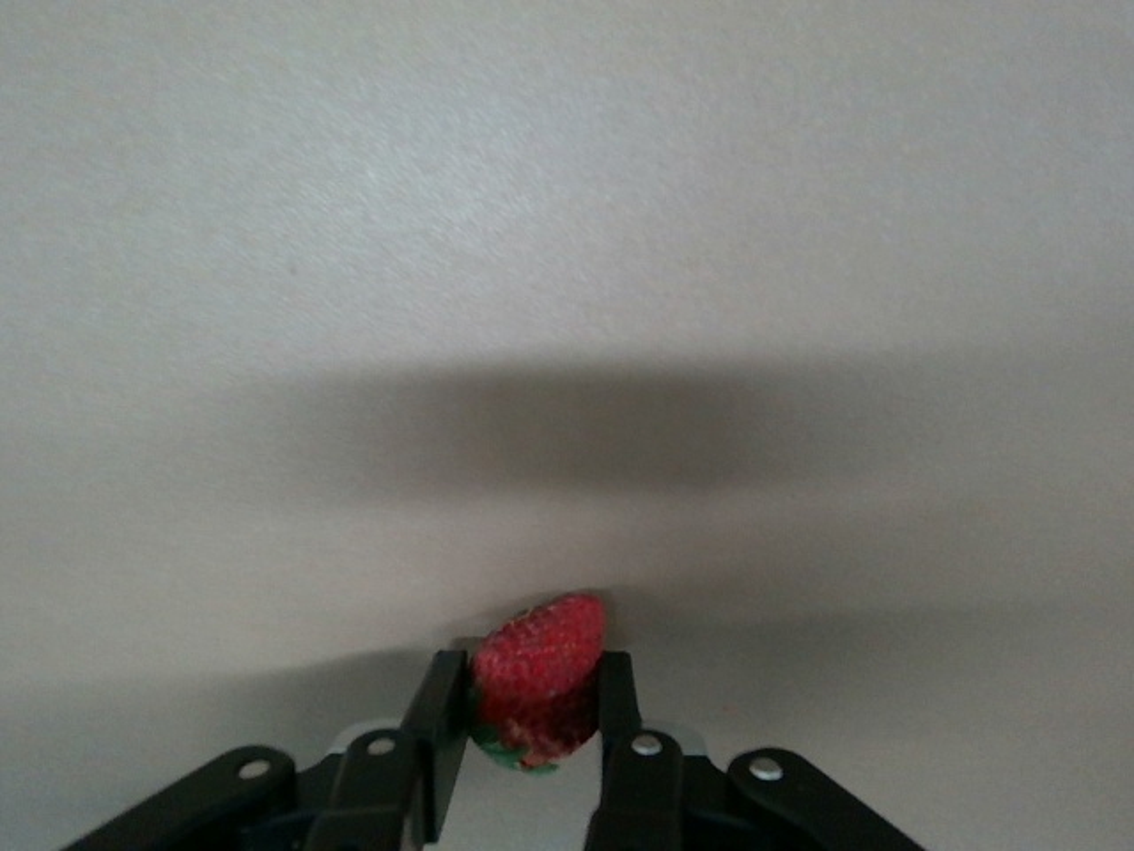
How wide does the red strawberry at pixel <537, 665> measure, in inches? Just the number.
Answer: 1.0
